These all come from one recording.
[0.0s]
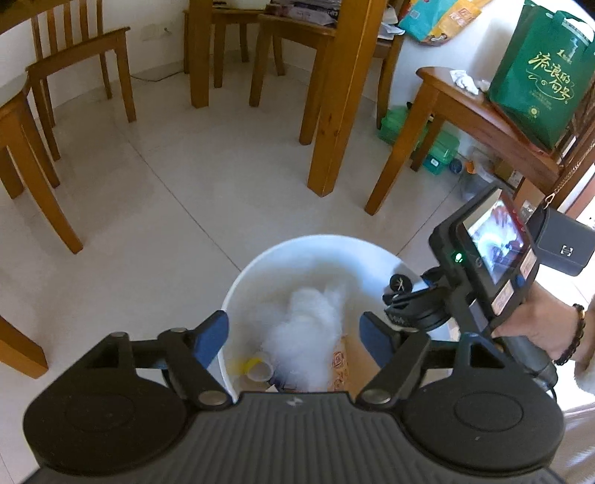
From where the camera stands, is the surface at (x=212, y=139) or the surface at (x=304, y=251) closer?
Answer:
the surface at (x=304, y=251)
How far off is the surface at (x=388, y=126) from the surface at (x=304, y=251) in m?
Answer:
1.098m
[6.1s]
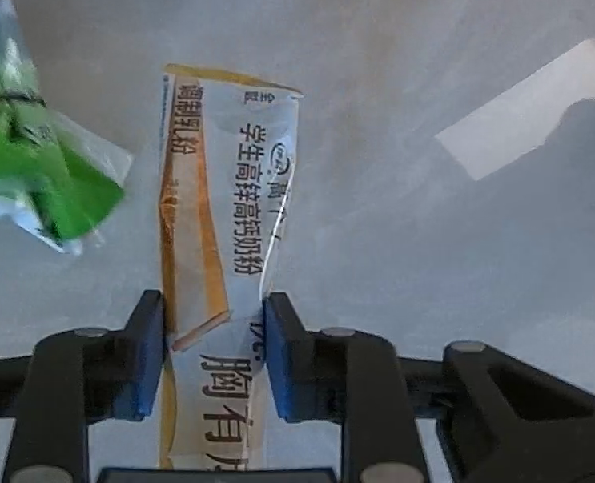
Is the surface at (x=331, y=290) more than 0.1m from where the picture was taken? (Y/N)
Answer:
Y
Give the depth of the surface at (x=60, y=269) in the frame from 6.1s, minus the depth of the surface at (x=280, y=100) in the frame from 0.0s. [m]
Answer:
-1.107m
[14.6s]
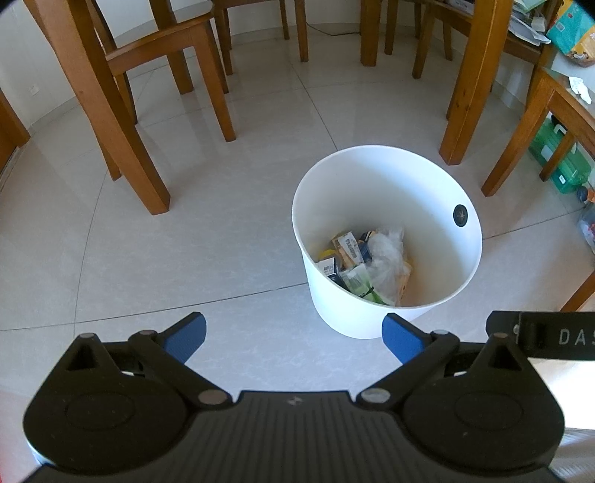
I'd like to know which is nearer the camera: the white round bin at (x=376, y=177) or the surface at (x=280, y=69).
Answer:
the white round bin at (x=376, y=177)
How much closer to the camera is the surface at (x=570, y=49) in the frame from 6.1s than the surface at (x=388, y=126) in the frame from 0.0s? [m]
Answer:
0.864m
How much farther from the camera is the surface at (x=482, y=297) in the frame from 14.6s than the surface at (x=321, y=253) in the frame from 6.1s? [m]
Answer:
0.285m
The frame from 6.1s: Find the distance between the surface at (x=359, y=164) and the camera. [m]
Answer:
0.255m
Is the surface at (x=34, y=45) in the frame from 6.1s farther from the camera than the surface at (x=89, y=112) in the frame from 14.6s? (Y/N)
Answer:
N
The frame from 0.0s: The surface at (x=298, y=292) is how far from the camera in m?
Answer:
0.360m
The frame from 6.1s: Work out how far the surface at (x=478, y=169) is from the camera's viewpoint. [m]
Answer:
0.272m
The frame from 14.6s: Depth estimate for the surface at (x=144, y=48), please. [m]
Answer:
0.480m
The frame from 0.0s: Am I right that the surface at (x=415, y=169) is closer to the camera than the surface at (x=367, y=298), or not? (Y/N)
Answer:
N
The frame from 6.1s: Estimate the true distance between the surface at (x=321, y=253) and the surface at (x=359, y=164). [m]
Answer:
0.042m
